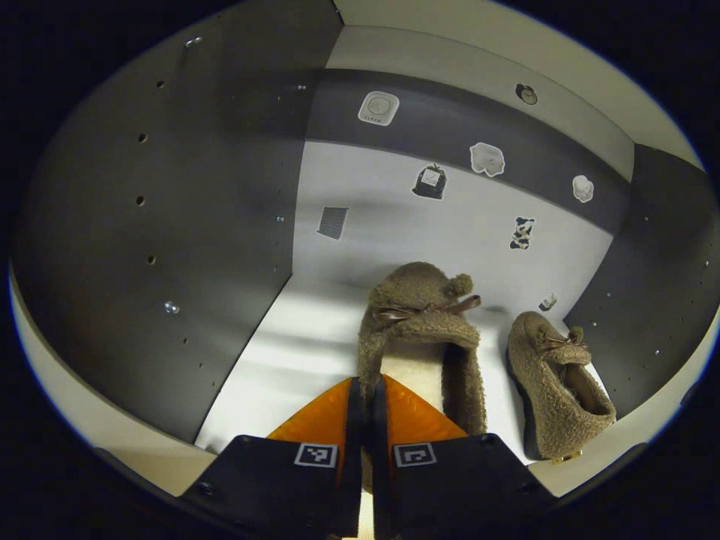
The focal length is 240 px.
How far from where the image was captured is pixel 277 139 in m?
0.202

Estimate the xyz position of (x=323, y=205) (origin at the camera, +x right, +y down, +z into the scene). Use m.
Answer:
(-0.051, -0.102, 0.319)

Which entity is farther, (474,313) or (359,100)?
(474,313)

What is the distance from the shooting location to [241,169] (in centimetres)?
16.4

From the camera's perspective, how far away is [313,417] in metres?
0.079

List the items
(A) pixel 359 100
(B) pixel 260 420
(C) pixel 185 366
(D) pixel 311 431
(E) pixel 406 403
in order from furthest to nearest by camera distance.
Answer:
1. (A) pixel 359 100
2. (B) pixel 260 420
3. (C) pixel 185 366
4. (E) pixel 406 403
5. (D) pixel 311 431

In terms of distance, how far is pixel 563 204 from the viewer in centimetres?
25.9

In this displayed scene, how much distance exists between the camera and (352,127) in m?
0.258

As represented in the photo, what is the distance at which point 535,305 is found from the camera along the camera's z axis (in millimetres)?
355

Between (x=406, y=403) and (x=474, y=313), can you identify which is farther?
(x=474, y=313)

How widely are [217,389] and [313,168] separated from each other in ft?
1.050

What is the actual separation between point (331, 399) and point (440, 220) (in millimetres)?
286

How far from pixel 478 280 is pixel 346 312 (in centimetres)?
21.5

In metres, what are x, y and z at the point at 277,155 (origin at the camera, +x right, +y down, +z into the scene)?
(-0.087, -0.138, 0.217)

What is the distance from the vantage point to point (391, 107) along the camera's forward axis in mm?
237

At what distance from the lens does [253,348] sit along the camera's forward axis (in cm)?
24.9

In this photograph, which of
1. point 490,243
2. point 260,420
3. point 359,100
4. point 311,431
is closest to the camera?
point 311,431

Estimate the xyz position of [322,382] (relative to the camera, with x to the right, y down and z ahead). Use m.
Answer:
(-0.040, 0.134, 0.226)

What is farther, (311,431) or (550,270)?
(550,270)

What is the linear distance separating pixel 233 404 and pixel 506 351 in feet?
1.120

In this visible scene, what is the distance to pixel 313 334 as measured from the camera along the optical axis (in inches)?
11.19

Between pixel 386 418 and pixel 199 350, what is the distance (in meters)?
0.157

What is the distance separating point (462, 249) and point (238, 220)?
11.47 inches
